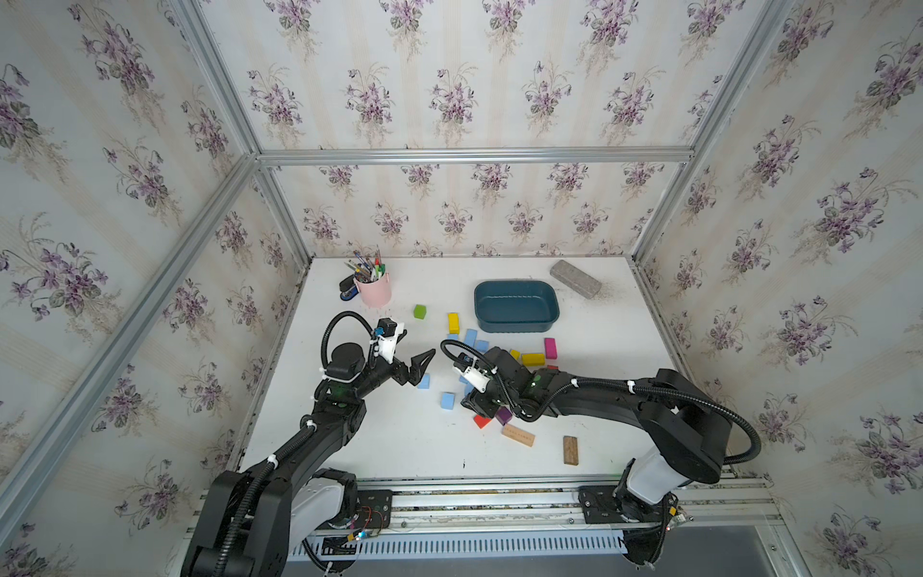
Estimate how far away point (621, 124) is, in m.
0.94
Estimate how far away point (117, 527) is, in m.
0.58
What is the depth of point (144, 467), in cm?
63.8
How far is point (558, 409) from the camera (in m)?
0.60
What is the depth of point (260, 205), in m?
1.01
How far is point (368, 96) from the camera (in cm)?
87.1
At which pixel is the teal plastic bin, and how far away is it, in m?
(501, 306), 1.100 m
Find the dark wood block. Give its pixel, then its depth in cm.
(569, 442), 82.6 cm
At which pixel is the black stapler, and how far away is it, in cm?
(349, 288), 109.1 cm
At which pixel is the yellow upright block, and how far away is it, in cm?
(453, 319), 105.0 cm
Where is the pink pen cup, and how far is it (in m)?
(377, 294), 1.033 m
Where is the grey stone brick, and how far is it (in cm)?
(575, 278), 113.7 cm
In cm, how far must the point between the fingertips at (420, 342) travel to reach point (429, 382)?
16.1
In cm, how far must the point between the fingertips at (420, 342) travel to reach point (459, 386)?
19.0
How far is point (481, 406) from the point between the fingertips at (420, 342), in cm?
19.9
